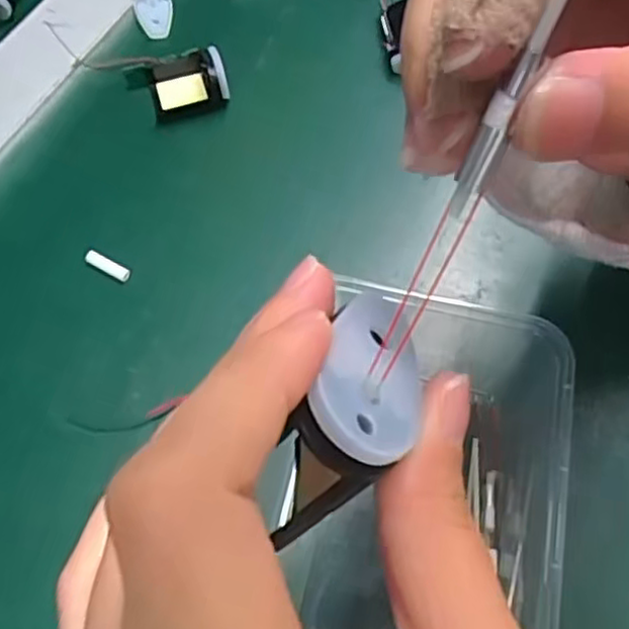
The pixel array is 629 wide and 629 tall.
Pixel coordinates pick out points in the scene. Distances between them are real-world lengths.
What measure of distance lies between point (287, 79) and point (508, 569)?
0.27 meters

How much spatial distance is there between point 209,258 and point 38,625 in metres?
0.16

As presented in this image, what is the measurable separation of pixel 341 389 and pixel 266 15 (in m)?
0.34

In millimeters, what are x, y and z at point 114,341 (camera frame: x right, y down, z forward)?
(-90, 10, 326)

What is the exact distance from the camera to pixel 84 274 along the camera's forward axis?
1.099 ft

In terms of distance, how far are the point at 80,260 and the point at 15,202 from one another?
46 millimetres

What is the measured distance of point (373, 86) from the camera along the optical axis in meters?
0.38

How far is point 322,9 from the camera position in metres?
0.40

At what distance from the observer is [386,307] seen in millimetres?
136

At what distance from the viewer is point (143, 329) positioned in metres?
0.33

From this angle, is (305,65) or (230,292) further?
(305,65)

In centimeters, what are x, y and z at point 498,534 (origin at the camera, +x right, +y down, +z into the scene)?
(7.1, 8.2, 27.6)

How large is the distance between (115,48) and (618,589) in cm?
36.2

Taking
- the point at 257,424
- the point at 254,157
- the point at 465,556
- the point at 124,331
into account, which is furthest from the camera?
the point at 254,157

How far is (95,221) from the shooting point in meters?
0.34

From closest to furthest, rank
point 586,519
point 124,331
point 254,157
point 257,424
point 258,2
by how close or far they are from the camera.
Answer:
point 257,424 → point 586,519 → point 124,331 → point 254,157 → point 258,2

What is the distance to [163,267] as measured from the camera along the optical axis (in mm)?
338

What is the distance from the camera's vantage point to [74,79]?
37.5cm

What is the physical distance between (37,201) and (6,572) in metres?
0.16

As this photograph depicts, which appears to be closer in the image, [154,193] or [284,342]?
[284,342]

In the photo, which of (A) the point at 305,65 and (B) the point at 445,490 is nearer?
(B) the point at 445,490

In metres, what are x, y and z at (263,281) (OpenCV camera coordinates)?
(-0.024, -0.018, 0.340)

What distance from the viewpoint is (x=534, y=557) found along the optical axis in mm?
272
